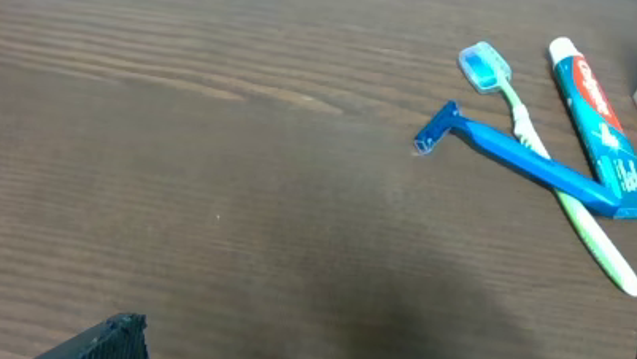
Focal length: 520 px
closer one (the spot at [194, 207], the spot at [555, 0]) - The spot at [194, 207]
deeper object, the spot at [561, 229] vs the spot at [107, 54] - The spot at [107, 54]
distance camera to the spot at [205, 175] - 0.286 metres
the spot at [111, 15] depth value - 0.381 metres
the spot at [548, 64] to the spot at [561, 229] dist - 0.146 metres
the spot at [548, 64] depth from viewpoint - 0.349 metres
